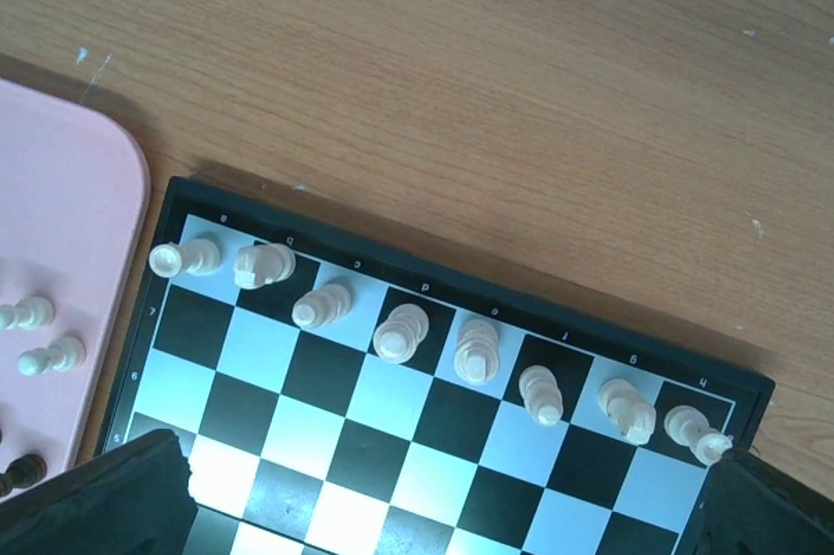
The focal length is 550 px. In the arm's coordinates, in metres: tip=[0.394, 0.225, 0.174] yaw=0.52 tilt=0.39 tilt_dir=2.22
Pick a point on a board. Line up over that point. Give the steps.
Board: pixel (362, 483)
Spot straight below the gripper: (466, 362)
Offset right in the image ≈ -0.049 m
Offset up in the image ≈ -0.069 m
Image right, in the arm's axes = (cos(yaw), sin(yaw)) = (cos(0.52), sin(0.52)) = (0.868, 0.497)
Image up, in the arm's axes = (-sin(yaw), cos(yaw)) = (-0.497, 0.868)
Move = offset right × image right + offset up × image up = -0.049 × (0.868, 0.497) + (-0.069) × (-0.497, 0.868) = (-0.008, -0.084) m
New position = tip + move = (0.394, 0.225) + (-0.008, -0.084) = (0.386, 0.141) m
Length of the move = √((-0.008)² + (-0.084)²) = 0.084 m
Lined up before the move (within 0.02 m)? 0.084 ≥ 0.02, so no
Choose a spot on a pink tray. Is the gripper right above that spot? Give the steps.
Pink tray: pixel (72, 168)
Spot straight below the gripper: (466, 362)
Offset right in the image ≈ -0.191 m
Offset up in the image ≈ 0.076 m
Image right, in the arm's axes = (cos(yaw), sin(yaw)) = (cos(0.52), sin(0.52)) = (0.868, 0.497)
Image up, in the arm's axes = (-sin(yaw), cos(yaw)) = (-0.497, 0.868)
Move = offset right × image right + offset up × image up = -0.191 × (0.868, 0.497) + 0.076 × (-0.497, 0.868) = (-0.204, -0.029) m
New position = tip + move = (0.394, 0.225) + (-0.204, -0.029) = (0.190, 0.196) m
Length of the move = √((-0.204)² + (-0.029)²) = 0.206 m
Lined up (within 0.02 m)? 0.206 ≥ 0.02, so no
